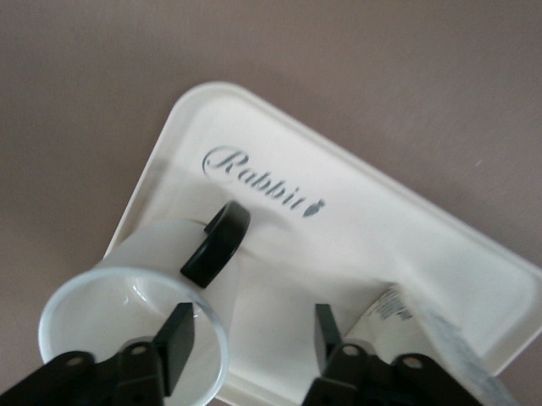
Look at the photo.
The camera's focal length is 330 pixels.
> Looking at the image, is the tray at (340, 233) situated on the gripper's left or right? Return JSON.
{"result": "right"}
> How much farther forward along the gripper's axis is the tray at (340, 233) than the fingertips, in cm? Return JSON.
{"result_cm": 7.0}
